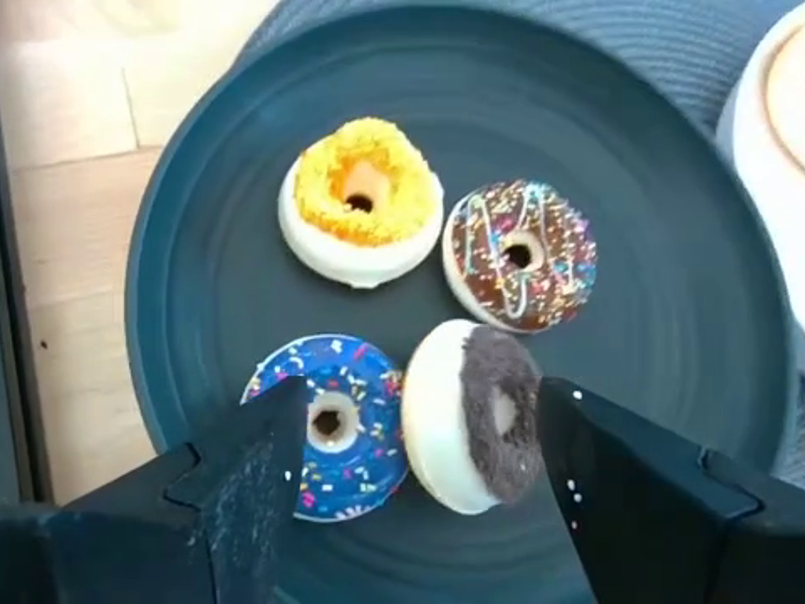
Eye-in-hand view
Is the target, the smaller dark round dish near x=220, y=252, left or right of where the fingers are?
left
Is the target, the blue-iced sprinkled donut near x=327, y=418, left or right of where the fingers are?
left
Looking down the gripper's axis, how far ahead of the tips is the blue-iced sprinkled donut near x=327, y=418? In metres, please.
0.021 metres
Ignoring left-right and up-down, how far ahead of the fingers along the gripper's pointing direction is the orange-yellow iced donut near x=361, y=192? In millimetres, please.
67 millimetres
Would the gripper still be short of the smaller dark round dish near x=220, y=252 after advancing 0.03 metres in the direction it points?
yes
